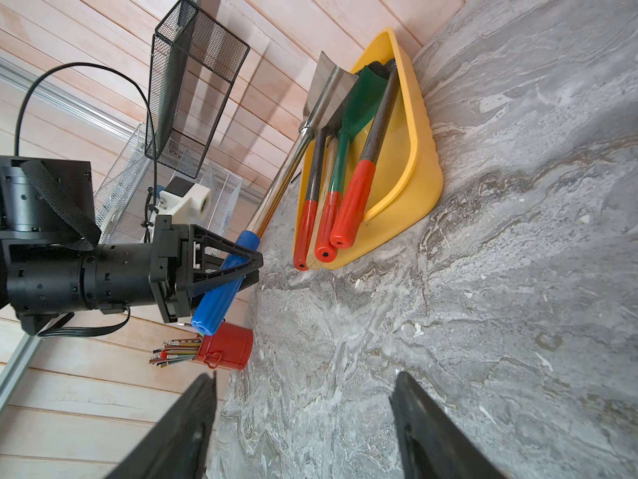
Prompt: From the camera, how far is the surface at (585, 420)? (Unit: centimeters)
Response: around 17.4cm

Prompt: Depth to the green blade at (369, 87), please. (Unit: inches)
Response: around 19.0in

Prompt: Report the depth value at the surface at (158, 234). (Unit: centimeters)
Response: around 22.7cm

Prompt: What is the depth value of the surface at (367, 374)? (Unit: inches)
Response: around 12.8in

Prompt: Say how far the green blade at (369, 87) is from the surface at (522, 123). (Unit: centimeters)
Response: around 28.1cm

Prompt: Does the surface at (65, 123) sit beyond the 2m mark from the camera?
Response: no

